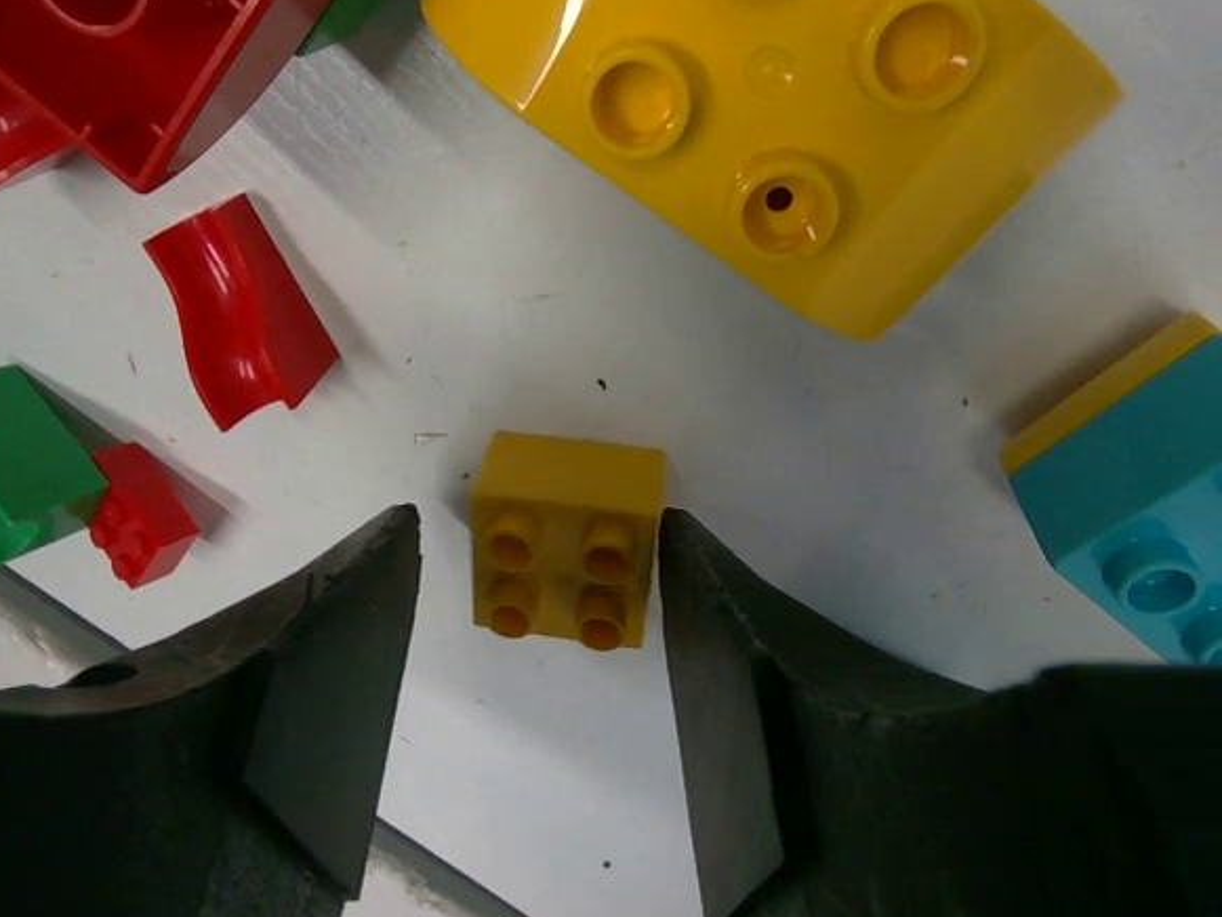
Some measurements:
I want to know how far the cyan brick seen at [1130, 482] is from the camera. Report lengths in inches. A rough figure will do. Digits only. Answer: 4
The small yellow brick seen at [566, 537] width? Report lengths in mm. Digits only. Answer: 30
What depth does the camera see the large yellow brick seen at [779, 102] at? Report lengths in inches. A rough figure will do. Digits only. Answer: 3
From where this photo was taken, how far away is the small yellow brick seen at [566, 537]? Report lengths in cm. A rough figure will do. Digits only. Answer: 14
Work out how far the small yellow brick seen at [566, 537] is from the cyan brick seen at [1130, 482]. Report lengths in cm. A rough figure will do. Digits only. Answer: 8
